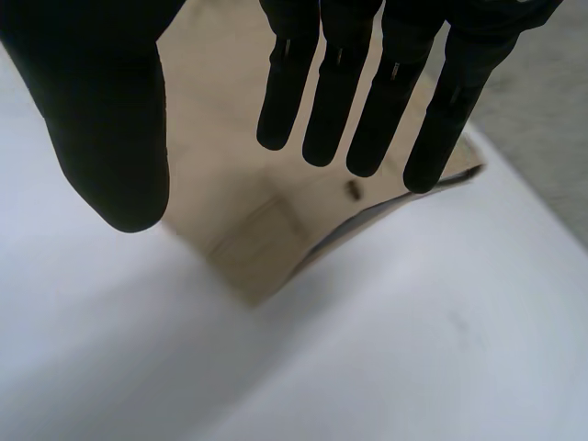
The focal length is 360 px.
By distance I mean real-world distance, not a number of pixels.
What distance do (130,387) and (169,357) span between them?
0.92 inches

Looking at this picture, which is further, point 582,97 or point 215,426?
point 582,97

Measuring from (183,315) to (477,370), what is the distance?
24.6 centimetres

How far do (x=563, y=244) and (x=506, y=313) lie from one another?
267mm

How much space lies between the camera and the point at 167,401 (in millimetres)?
187

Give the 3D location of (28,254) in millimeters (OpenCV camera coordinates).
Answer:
(-145, 20, 197)

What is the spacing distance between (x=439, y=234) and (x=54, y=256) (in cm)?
36.1

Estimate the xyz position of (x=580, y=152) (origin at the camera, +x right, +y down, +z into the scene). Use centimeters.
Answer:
(41.8, -9.3, 51.8)

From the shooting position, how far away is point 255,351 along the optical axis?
224mm

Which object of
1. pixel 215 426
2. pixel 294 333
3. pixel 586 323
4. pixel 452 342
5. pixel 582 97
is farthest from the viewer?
pixel 582 97

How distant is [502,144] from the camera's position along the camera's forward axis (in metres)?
0.585

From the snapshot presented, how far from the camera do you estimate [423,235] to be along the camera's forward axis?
38.5 cm

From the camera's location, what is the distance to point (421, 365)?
277mm

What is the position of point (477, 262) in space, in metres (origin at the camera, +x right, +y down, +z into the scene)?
(0.214, 0.051, 0.413)

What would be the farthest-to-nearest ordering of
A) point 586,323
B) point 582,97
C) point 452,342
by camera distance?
point 582,97 → point 586,323 → point 452,342

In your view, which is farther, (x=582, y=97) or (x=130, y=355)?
(x=582, y=97)

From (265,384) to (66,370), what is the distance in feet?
0.348

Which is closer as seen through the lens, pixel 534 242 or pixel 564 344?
pixel 564 344

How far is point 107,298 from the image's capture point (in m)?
0.201

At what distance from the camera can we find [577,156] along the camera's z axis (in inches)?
20.52

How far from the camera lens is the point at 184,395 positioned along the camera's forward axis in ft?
0.630

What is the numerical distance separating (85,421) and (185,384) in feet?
0.156

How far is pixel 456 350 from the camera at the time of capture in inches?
11.83
